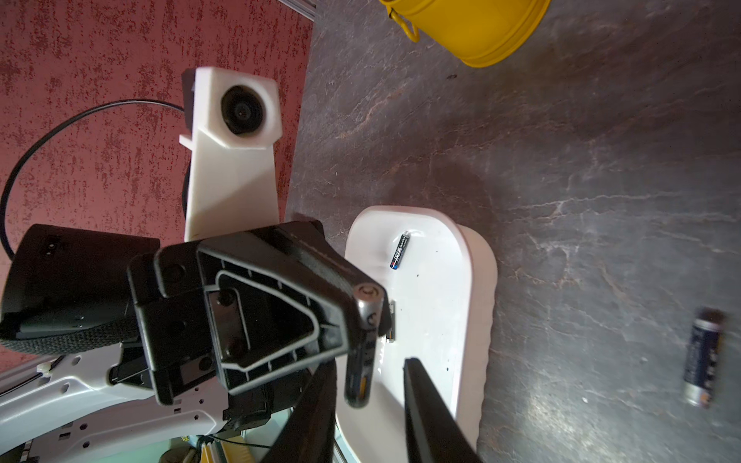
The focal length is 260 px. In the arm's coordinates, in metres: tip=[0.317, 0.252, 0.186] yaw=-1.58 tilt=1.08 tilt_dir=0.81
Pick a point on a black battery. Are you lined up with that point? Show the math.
Black battery: at (357, 385)
Going straight down, the gripper lands at: (367, 374)
Gap right in the picture ≈ 0.005 m, after correcting for the viewing angle (in raw pixels, the point is left of the landing spot)
Gap up in the picture ≈ -0.001 m
Picture right, in the arm's axes = (cos(yaw), sin(yaw)) = (cos(-1.58), sin(-1.58)) = (-0.009, -1.000)
Picture up, in the arm's axes = (-sin(yaw), cos(yaw)) = (1.000, -0.009)
Move = gap right × picture right + gap up × picture up = 0.005 × (-0.009, -1.000) + (-0.001) × (1.000, -0.009) = (-0.001, -0.005) m
New position = tip + move = (0.317, 0.252) + (-0.001, -0.005) = (0.316, 0.247) m
Length of the move = √((-0.001)² + (-0.005)²) = 0.005 m
Lined up (within 0.02 m)? 0.005 < 0.02, so yes
